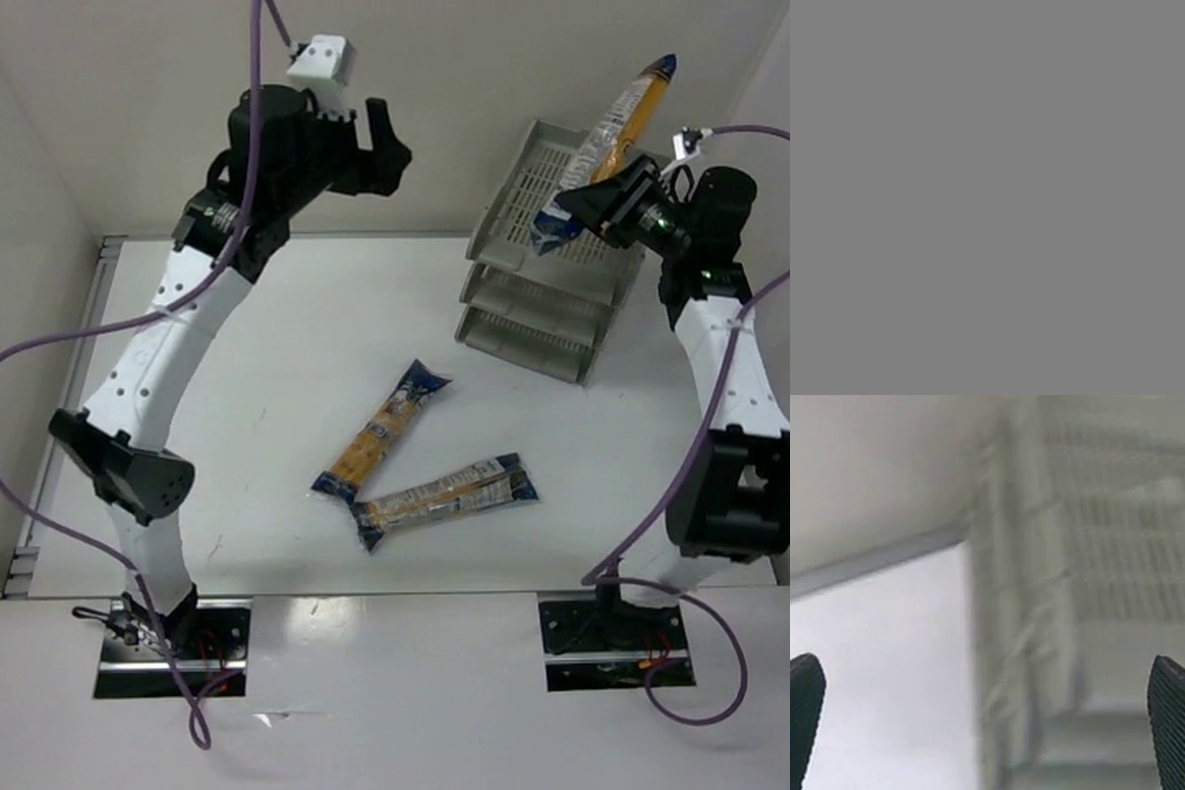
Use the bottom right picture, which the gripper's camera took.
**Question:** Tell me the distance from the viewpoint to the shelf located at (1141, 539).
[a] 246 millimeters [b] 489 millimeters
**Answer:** [b] 489 millimeters

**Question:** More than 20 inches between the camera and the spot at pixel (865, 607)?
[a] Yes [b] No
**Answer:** [a] Yes

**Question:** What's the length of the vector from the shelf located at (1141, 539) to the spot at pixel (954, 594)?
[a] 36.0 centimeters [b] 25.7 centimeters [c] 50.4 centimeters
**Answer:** [b] 25.7 centimeters

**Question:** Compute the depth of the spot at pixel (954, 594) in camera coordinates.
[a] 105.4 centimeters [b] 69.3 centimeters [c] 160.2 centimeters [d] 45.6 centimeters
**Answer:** [b] 69.3 centimeters

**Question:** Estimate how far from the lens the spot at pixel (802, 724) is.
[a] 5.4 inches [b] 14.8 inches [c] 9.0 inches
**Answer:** [a] 5.4 inches

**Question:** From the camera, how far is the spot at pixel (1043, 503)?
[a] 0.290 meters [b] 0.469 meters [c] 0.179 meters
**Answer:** [b] 0.469 meters

